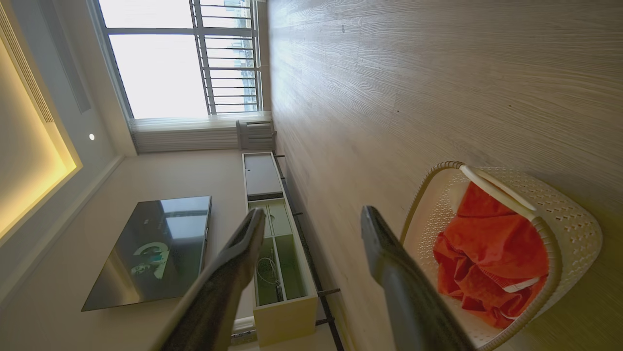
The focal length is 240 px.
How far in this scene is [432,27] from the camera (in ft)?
1.816

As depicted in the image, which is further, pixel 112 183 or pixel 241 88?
pixel 241 88

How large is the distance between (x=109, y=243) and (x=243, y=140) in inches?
79.54

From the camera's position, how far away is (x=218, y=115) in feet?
12.461

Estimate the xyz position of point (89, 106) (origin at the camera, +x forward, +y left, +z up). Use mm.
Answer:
(3184, 3022, 933)

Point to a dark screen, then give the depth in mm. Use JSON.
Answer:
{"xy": [150, 248], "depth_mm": 1999}

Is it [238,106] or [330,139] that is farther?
[238,106]

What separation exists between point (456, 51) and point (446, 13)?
9.0 centimetres

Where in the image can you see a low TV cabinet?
[278, 253]

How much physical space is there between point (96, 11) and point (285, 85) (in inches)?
107.31

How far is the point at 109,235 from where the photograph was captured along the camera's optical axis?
88.94 inches

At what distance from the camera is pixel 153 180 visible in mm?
3044

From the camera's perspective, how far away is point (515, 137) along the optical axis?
1.334 ft

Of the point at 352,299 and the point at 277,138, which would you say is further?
the point at 277,138

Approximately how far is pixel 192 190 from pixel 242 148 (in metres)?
1.055

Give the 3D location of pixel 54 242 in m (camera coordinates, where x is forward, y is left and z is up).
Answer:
(2.166, 2.416, -0.642)

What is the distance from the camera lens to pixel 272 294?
163.2 centimetres

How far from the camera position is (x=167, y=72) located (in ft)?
11.351

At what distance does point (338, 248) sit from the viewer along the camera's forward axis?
56.50 inches
